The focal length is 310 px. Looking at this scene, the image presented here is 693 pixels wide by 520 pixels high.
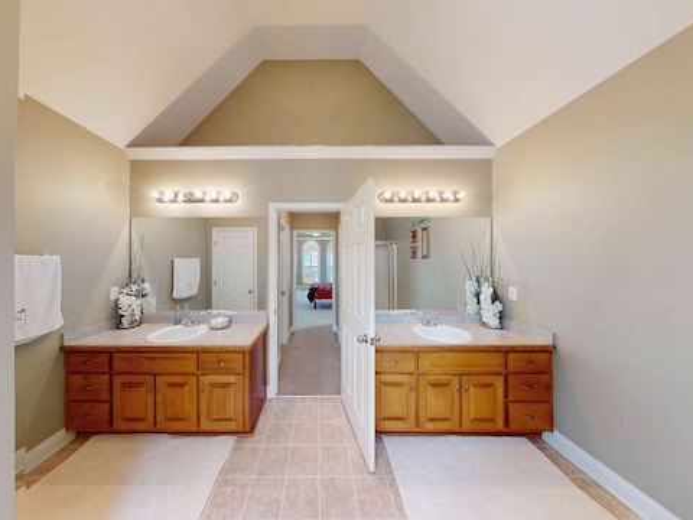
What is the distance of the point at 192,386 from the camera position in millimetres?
2431

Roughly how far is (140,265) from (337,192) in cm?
222

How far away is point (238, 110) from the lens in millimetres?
3397

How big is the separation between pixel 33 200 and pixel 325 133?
8.79ft

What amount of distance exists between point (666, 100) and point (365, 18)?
2.26 metres

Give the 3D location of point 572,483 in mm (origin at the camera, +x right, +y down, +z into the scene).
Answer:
(1511, 1520, 2277)

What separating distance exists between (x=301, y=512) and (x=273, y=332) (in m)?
1.70

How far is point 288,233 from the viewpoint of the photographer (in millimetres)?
4443

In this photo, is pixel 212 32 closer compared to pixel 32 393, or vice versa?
pixel 32 393

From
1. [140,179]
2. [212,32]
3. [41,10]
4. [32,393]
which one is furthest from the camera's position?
[140,179]

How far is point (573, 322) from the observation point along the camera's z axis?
2.52 meters

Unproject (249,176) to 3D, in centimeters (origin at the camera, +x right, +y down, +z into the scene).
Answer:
(-108, -89, 324)

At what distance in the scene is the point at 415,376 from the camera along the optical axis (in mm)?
2620

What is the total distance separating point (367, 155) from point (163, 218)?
229 centimetres

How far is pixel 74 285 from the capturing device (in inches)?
94.0

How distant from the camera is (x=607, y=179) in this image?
2248 millimetres

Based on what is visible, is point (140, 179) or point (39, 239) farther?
point (140, 179)

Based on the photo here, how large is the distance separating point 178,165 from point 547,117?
11.3 ft

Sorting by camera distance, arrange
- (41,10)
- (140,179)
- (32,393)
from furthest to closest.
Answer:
(140,179)
(32,393)
(41,10)

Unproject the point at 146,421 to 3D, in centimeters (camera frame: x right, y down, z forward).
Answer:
(-166, 132, 239)

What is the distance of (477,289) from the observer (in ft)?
11.0

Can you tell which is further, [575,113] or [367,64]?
[367,64]

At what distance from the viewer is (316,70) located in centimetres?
344
